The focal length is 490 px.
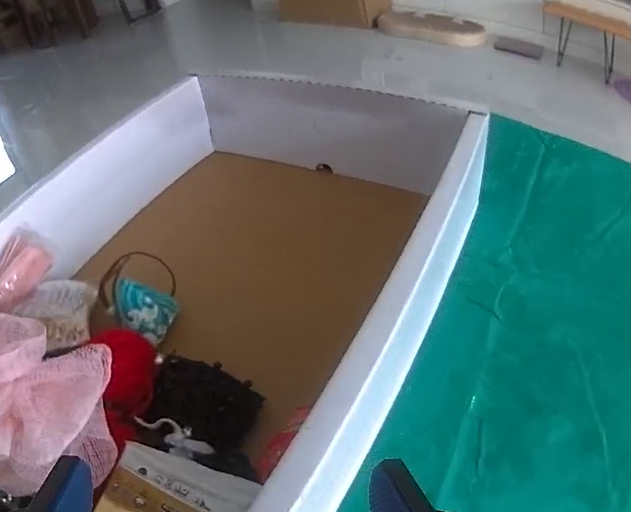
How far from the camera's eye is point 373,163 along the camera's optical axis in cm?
48.0

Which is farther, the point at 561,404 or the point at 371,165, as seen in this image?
the point at 371,165

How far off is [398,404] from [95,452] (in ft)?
0.595

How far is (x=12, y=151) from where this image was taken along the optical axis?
6.448ft

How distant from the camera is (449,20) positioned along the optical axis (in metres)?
2.542

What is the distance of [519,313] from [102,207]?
0.374 m

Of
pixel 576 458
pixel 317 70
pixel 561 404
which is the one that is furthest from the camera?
pixel 317 70

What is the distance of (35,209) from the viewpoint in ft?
1.188

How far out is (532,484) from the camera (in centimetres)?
24.5

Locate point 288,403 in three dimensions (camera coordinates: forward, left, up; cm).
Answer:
(30.8, 1.7, -9.6)

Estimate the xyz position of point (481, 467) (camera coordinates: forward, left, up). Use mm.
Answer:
(256, -102, -118)

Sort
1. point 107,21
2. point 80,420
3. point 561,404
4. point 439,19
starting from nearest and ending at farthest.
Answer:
point 80,420 < point 561,404 < point 439,19 < point 107,21

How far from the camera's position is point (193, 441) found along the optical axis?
25.9cm

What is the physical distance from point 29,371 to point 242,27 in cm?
307.5

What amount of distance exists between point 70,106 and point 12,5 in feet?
8.523

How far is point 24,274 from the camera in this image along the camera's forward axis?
323 millimetres

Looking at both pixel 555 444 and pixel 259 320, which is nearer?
pixel 555 444

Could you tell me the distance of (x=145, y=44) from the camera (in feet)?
9.532

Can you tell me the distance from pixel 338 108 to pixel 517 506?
1.219 ft

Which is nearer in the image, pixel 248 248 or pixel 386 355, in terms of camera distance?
pixel 386 355

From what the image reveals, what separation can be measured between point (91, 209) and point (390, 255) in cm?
27.3

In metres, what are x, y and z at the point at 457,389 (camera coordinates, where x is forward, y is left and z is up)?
(0.298, -0.093, -0.082)

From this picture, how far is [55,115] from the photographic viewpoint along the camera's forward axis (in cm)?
220.0
